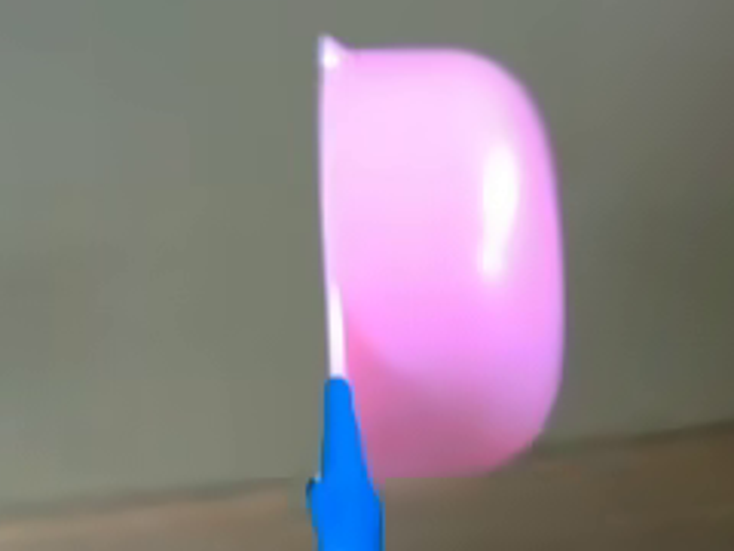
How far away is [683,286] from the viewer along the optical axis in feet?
1.965

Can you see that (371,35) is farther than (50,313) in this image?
No

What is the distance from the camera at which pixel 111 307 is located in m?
0.548

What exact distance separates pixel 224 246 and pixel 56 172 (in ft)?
0.307

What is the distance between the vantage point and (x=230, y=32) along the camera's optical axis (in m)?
0.445

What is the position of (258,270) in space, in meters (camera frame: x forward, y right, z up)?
(0.544, -0.059, 0.002)

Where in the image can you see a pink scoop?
(448, 252)

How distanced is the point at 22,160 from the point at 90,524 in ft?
0.944

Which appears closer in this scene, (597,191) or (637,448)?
(597,191)

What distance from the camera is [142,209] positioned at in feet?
1.657

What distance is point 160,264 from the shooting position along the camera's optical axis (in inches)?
20.94

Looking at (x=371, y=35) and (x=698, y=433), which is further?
(x=698, y=433)

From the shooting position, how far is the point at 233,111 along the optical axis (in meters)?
0.474

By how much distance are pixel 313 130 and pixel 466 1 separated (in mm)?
94

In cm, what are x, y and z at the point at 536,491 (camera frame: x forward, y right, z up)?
(66.9, 11.6, -14.8)

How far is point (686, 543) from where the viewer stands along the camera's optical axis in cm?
63.5

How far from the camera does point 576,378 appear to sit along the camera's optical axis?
2.118 feet

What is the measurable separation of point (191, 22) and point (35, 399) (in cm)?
26.6
